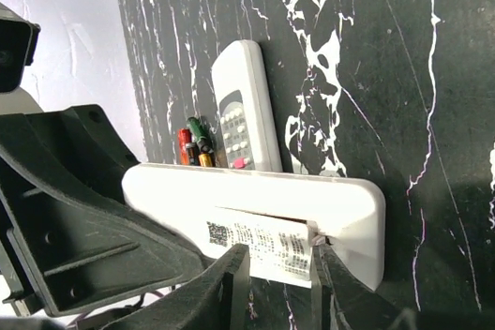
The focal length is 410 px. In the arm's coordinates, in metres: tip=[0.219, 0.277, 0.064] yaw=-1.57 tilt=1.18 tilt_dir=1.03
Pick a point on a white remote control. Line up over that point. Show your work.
White remote control: pixel (246, 135)
Going straight down, the gripper lands at: (300, 247)
Offset right in the image ≈ -0.100 m
Offset up in the image ≈ 0.021 m
Image right, in the arm's axes = (cos(yaw), sin(yaw)) = (cos(-1.57), sin(-1.57)) = (0.001, -1.000)
Image up, in the arm's axes = (-sin(yaw), cos(yaw)) = (1.000, 0.001)
Move = offset right × image right + offset up × image up = -0.100 × (0.001, -1.000) + 0.021 × (1.000, 0.001) = (0.021, 0.100) m
New position = tip + move = (0.219, 0.277) + (0.021, 0.100) = (0.240, 0.377) m
Length of the move = √(0.021² + 0.100²) = 0.102 m
Lined up already (within 0.02 m)? 0.102 ≥ 0.02, so no
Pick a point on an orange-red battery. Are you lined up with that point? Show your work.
Orange-red battery: pixel (182, 134)
Going straight down, the gripper lands at: (300, 247)
Offset right in the image ≈ -0.293 m
Offset up in the image ≈ -0.014 m, after correcting for the viewing angle (in raw pixels, the point is above the landing spot)
Image right, in the arm's axes = (cos(yaw), sin(yaw)) = (cos(-1.57), sin(-1.57)) = (0.001, -1.000)
Image up, in the arm's axes = (-sin(yaw), cos(yaw)) = (1.000, 0.001)
Move = offset right × image right + offset up × image up = -0.293 × (0.001, -1.000) + (-0.014) × (1.000, 0.001) = (-0.014, 0.293) m
New position = tip + move = (0.219, 0.277) + (-0.014, 0.293) = (0.205, 0.570) m
Length of the move = √((-0.014)² + 0.293²) = 0.293 m
Lined up (within 0.02 m)? 0.293 ≥ 0.02, so no
